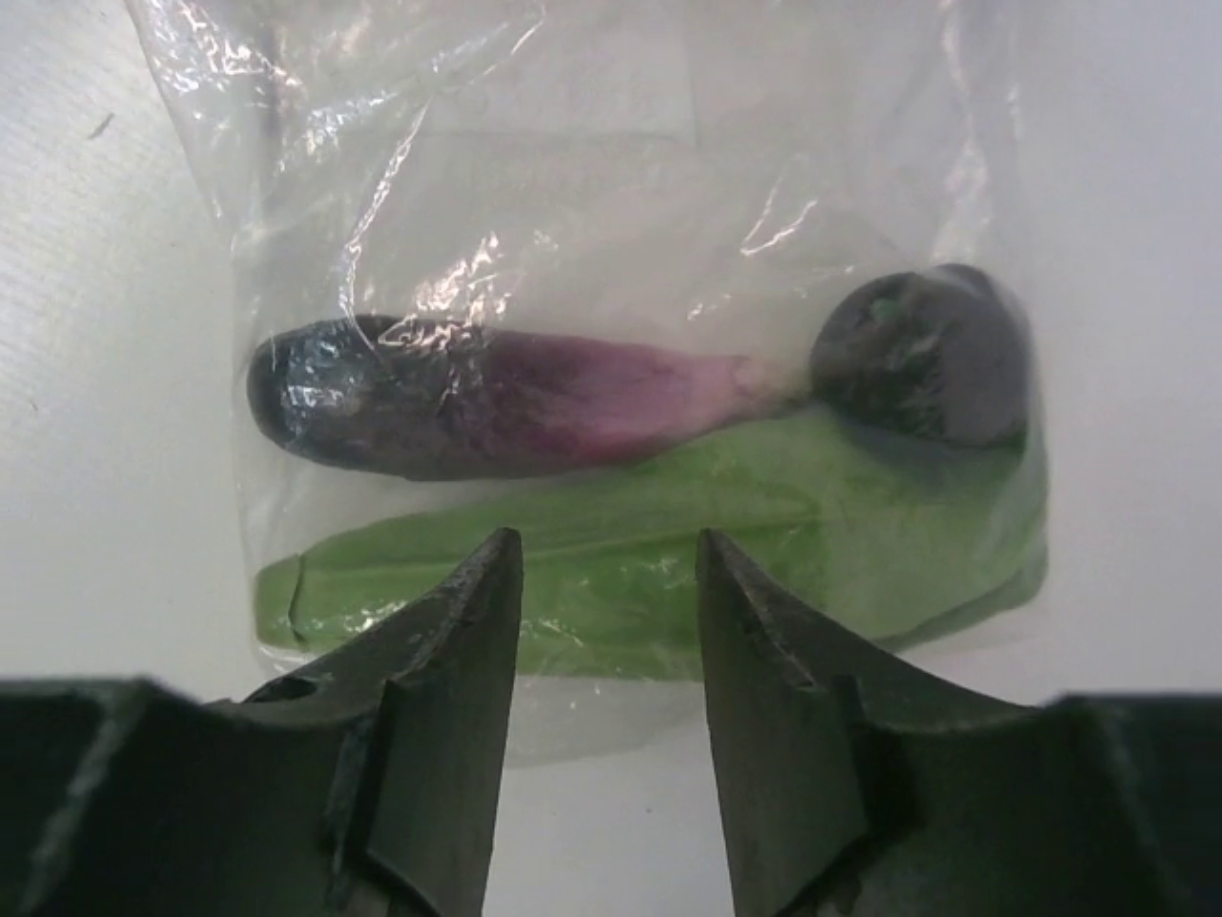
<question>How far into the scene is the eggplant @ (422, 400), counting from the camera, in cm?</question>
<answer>18.8 cm.</answer>
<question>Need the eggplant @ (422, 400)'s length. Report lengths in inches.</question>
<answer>5.2 in.</answer>
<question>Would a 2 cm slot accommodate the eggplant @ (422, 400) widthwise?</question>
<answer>Nope.</answer>
